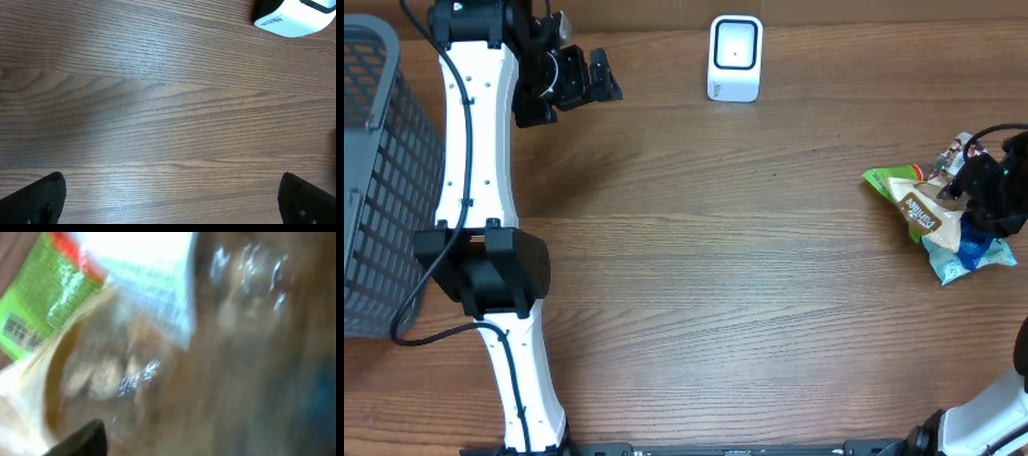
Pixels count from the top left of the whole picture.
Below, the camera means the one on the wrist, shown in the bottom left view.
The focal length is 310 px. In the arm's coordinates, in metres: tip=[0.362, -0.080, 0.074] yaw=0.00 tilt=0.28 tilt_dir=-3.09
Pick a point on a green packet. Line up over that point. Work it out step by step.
Green packet: at (29, 310)
Where the gripper would land: (238, 328)
Offset right in the picture ~ -0.097 m
Offset up in the picture ~ 0.014 m
Picture right, in the arm's axes = (cos(yaw), sin(yaw)) = (cos(0.00), sin(0.00)) = (1.000, 0.000)
Picture up, in the arm's axes = (-sin(yaw), cos(yaw)) = (0.000, 1.000)
Move = offset right * picture right + offset up * picture up = -0.097 * (1.000, 0.000) + 0.014 * (0.000, 1.000) = (-0.097, 0.014) m
Goal = tip + move = (0.362, -0.080) + (-0.097, 0.014) = (0.265, -0.066) m
Distance to move = sqrt((-0.097)**2 + 0.014**2) = 0.098 m
Lined up before moving (within 0.02 m)? 0.098 >= 0.02, so no
